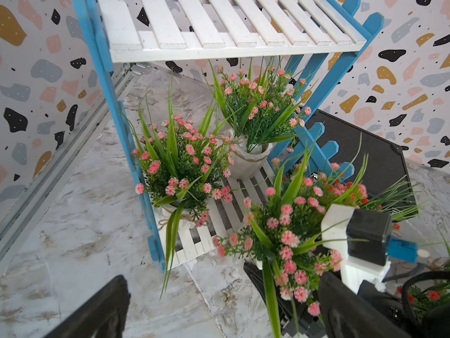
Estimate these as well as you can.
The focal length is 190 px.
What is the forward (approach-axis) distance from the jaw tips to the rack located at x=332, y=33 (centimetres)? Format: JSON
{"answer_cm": 18.0}
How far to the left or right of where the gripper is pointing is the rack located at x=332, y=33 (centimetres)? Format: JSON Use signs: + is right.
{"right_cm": 11.6}
